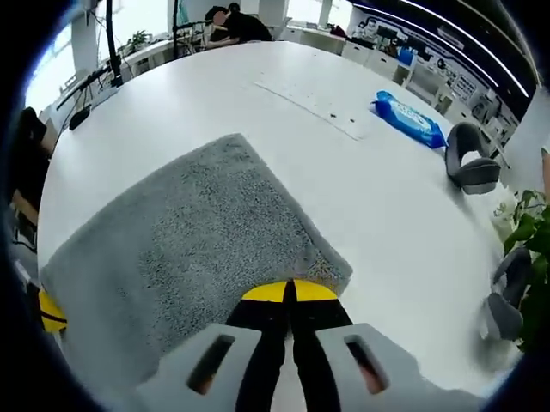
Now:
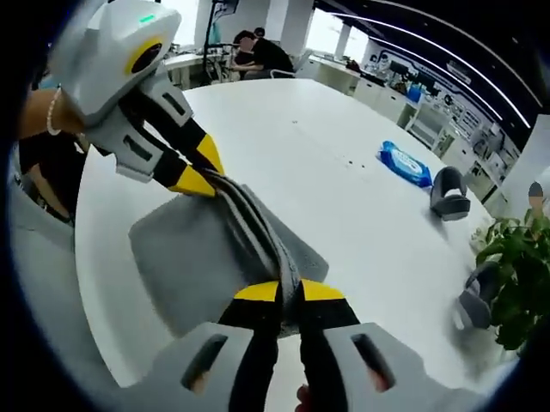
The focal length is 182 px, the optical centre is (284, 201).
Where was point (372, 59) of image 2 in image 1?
[358, 25]
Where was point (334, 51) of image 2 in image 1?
[318, 20]
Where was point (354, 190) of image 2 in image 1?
[341, 152]
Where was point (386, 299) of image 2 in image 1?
[394, 327]
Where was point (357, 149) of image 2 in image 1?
[346, 103]
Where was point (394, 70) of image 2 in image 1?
[382, 35]
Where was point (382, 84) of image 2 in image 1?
[371, 47]
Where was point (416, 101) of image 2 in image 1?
[408, 64]
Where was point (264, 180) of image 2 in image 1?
hidden
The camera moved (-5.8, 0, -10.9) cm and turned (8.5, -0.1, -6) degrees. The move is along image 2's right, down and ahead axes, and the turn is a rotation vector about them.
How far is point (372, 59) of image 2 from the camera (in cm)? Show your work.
Match in image 1: (358, 25)
Lens distortion: too large to triangulate
Depth by eye ≈ 390.3 cm
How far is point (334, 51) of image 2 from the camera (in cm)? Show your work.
Match in image 1: (318, 20)
Lens distortion: too large to triangulate
Depth by eye ≈ 388.5 cm
